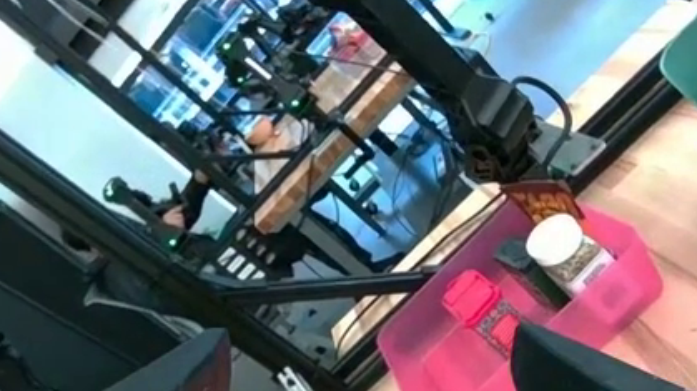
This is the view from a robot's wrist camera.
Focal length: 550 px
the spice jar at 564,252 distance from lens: 17 inches
